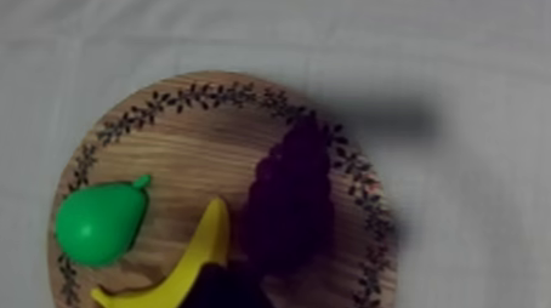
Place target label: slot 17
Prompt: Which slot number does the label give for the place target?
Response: The label gives slot 17.

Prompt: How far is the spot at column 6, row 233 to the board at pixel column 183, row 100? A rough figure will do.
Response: 24 cm.

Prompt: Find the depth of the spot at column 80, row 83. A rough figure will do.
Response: 42 cm.

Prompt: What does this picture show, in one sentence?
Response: A green pear, a yellow banana and a bunch of dark purple grapes sit on a round wooden board with a leafy border, on a white cloth.

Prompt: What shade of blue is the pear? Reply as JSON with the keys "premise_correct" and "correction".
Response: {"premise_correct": false, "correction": "The pear is green, not blue."}

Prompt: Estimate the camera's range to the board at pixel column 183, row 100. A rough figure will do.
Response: 39 cm.

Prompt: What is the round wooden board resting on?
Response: The round wooden board is resting on a white cloth.

